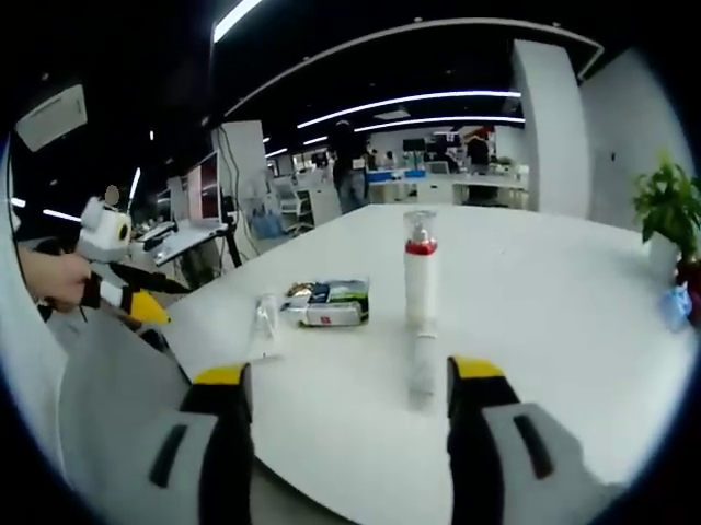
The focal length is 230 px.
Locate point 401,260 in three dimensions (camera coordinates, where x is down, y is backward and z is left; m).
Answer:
(-0.003, -0.540, -0.126)

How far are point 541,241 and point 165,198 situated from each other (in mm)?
1984

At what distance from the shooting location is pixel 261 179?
384.3 centimetres

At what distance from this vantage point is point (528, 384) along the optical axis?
0.571 feet

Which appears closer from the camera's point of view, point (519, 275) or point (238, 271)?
point (519, 275)

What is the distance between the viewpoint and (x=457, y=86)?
3.144 meters

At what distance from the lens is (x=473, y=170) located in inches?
120.56

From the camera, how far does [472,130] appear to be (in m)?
4.303

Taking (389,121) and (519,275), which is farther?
(389,121)

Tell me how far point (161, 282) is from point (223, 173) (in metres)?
4.573

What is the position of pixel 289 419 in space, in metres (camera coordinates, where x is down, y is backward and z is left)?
(0.173, -0.203, 0.064)

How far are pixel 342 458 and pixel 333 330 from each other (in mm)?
204

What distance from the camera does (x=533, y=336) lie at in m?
0.235

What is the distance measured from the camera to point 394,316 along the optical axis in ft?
1.157

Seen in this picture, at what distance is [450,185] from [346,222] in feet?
5.340

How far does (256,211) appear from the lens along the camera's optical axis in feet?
13.158

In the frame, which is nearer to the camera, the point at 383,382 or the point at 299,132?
the point at 383,382
